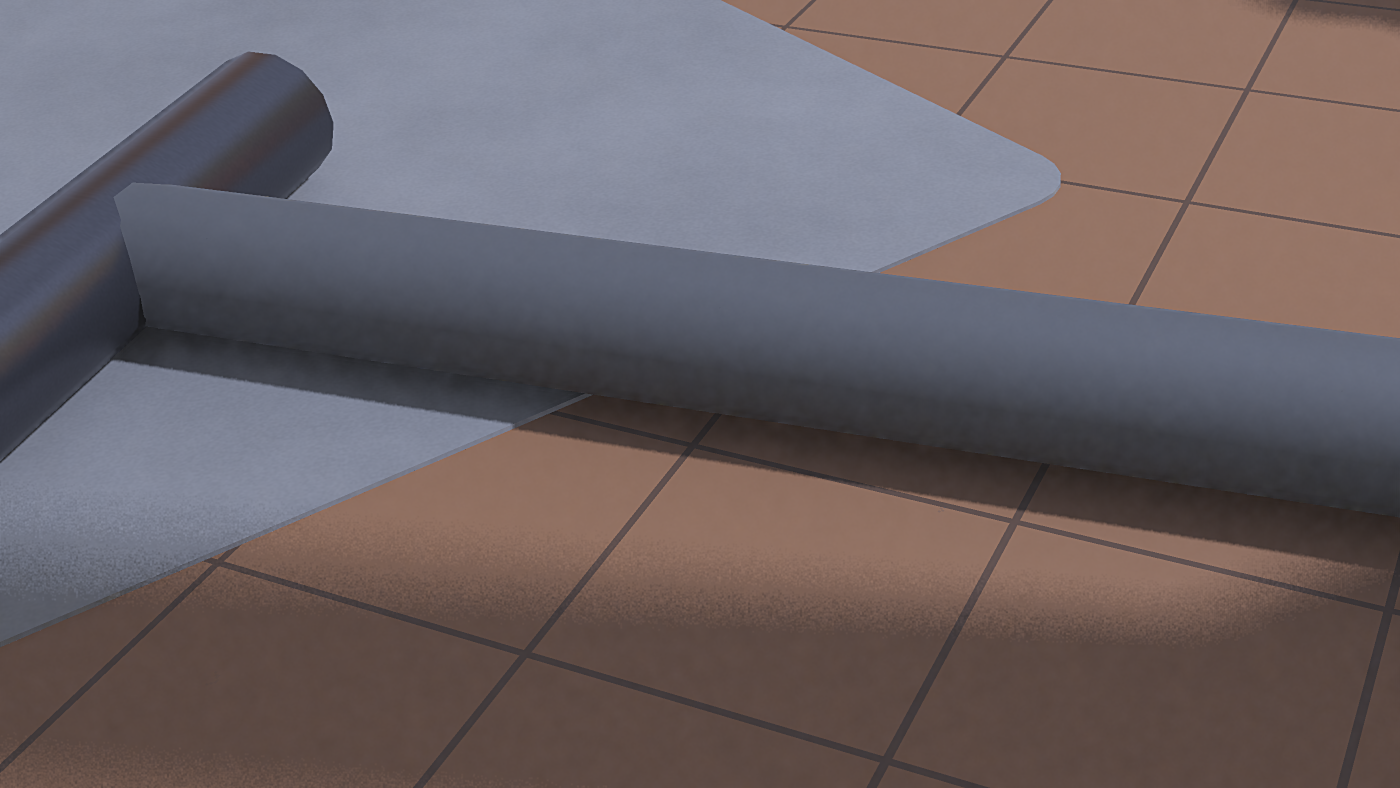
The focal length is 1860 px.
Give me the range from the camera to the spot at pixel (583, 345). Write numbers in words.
twenty-nine centimetres
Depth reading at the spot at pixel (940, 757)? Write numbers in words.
twenty-three centimetres
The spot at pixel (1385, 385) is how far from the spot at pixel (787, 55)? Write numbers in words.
nineteen centimetres
